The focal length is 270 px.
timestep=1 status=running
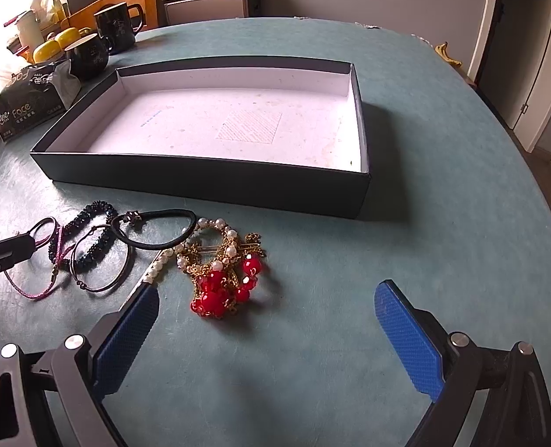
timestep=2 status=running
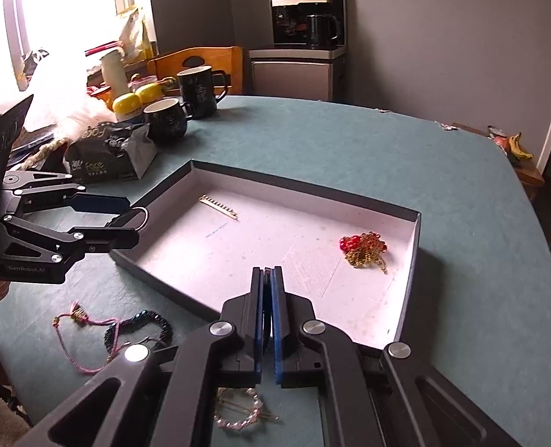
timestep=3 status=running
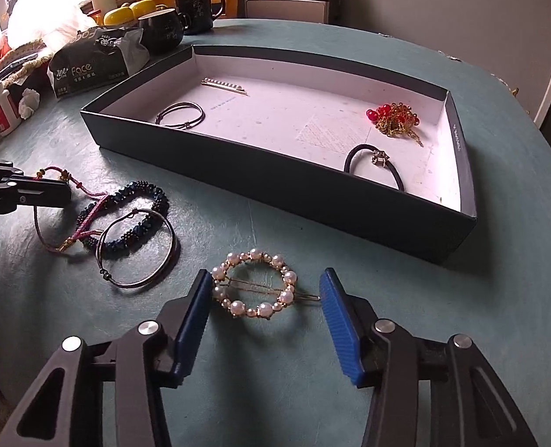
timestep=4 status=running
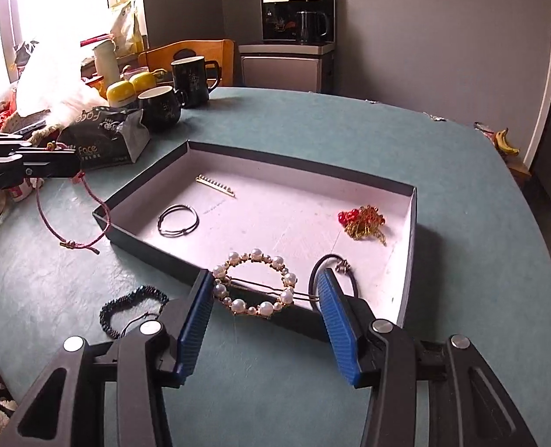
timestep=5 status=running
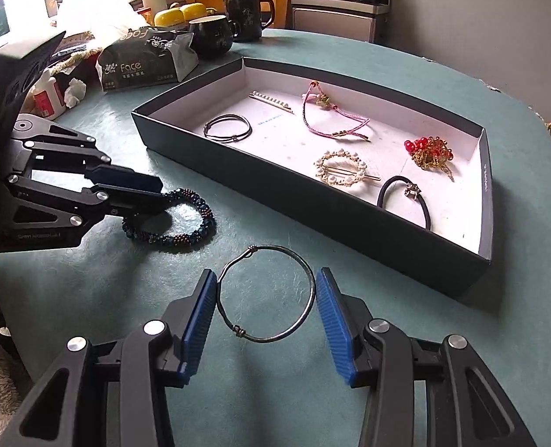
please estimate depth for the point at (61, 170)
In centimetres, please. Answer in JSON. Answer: {"result_cm": 14.7}
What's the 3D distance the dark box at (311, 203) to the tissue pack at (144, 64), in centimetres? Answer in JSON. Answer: {"result_cm": 35.9}
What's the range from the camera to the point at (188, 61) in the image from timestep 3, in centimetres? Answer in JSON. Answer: {"result_cm": 27.1}
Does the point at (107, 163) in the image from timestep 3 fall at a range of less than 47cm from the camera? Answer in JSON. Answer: {"result": true}
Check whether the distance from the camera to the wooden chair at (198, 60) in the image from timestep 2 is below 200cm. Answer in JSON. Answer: {"result": true}
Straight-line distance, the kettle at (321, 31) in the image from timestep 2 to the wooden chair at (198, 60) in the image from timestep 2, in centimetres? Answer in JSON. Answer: {"result_cm": 65.7}
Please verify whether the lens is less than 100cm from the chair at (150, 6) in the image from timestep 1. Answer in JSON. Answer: {"result": true}
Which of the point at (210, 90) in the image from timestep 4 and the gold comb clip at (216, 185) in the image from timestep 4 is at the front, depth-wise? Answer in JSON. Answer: {"result": "gold comb clip at (216, 185) in the image from timestep 4"}
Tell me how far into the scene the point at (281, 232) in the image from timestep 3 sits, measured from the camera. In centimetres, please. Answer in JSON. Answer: {"result_cm": 14.9}
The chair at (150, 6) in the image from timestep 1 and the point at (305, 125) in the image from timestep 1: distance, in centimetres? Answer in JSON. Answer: {"result_cm": 77.5}
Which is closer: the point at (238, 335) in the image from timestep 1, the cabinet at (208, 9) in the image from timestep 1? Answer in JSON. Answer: {"result": "point at (238, 335) in the image from timestep 1"}
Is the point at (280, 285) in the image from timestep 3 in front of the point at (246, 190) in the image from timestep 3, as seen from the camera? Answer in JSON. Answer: {"result": true}
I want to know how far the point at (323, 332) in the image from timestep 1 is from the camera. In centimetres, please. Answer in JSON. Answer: {"result_cm": 13.3}
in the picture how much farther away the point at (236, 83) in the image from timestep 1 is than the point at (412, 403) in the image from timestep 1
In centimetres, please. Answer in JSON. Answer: {"result_cm": 16.5}
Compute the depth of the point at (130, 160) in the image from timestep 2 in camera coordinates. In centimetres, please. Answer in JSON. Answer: {"result_cm": 37.2}
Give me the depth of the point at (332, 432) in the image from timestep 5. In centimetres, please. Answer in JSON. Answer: {"result_cm": 9.6}
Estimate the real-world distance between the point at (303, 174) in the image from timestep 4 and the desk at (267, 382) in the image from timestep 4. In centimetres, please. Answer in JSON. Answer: {"result_cm": 21.9}
